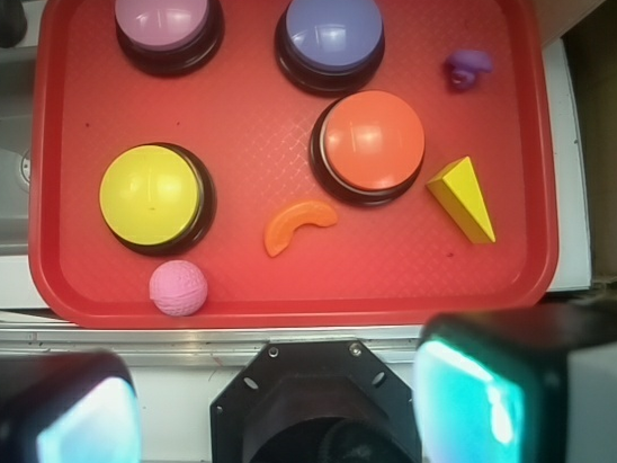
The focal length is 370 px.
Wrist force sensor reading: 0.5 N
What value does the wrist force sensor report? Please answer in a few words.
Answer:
0.5 N
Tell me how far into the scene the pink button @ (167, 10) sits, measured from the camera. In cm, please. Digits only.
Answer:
26.3
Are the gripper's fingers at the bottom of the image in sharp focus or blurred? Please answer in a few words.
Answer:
They are blurred.
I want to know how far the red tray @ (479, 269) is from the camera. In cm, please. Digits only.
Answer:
30.3
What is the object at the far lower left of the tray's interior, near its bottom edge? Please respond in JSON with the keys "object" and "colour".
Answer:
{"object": "textured ball", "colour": "pink"}
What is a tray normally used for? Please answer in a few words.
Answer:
Holding and carrying items.
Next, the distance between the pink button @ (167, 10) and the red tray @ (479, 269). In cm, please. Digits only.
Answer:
31.2
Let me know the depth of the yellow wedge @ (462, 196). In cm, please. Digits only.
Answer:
27.7
